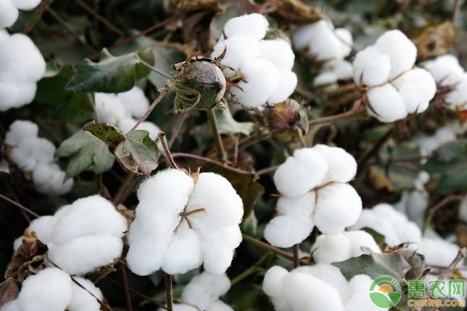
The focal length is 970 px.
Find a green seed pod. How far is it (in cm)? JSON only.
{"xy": [198, 85], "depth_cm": 60.4}
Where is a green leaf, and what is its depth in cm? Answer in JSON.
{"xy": [111, 72], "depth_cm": 72.0}
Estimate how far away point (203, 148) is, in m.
0.804
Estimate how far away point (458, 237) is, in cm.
94.7
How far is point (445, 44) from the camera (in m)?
0.933
